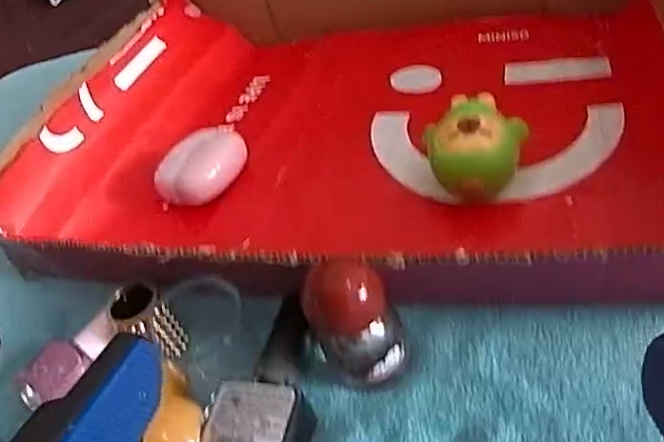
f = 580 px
- How far off is the green toy at x=474, y=147 from whoever took this picture (mm)? Format: JSON
- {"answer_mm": 246}
- will need to grip the green toy at x=474, y=147, how wide is it
In mm, please. Format: JSON
- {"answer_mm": 40}
